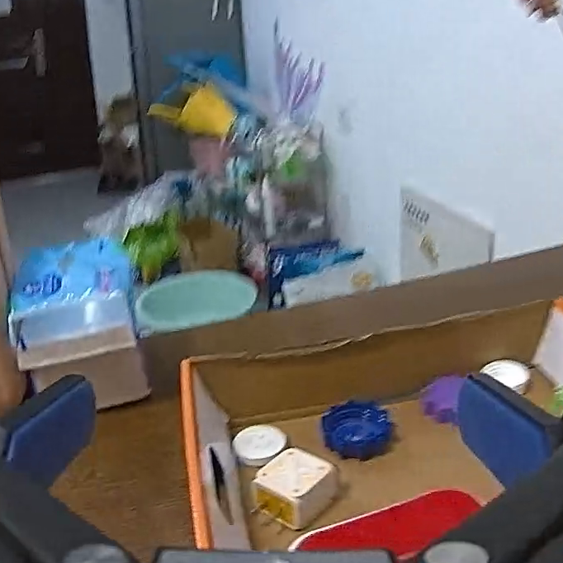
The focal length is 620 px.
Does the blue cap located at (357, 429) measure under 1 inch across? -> Nope
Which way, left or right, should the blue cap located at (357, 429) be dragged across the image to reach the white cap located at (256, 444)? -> left
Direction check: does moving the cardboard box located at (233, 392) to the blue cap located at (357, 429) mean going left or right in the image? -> right
